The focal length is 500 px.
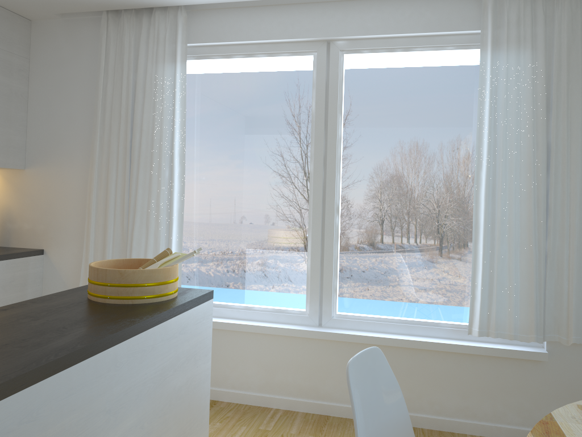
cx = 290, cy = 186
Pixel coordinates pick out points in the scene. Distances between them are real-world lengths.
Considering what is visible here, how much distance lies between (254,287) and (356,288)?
71 centimetres

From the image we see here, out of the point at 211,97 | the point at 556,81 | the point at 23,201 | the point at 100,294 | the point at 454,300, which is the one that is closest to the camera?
the point at 100,294

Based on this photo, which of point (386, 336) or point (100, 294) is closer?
point (100, 294)

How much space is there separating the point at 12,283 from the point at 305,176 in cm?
218

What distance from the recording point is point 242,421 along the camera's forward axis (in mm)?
3127

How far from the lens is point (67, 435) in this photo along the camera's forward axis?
1.38m

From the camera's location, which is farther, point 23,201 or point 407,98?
point 23,201

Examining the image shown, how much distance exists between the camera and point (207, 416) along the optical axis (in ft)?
7.67

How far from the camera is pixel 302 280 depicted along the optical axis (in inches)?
135

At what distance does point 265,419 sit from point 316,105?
2.05 m

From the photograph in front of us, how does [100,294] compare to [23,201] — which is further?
[23,201]

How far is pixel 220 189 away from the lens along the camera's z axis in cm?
358

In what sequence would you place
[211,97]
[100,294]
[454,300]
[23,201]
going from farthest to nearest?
[23,201] → [211,97] → [454,300] → [100,294]

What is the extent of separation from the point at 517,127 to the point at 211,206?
206 cm

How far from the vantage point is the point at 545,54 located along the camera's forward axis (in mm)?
2937

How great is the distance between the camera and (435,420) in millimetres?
3090

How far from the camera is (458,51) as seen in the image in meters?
3.22

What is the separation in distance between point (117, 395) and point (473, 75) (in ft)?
8.88

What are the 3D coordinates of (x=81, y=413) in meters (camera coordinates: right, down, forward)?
(-0.60, 0.65, 1.44)

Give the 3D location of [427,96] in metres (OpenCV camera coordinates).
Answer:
(0.88, -0.58, 3.26)

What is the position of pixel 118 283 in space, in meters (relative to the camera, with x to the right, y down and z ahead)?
(-0.69, 0.39, 2.02)

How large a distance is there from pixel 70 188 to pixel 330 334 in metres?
2.19

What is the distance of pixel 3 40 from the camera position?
11.9 feet
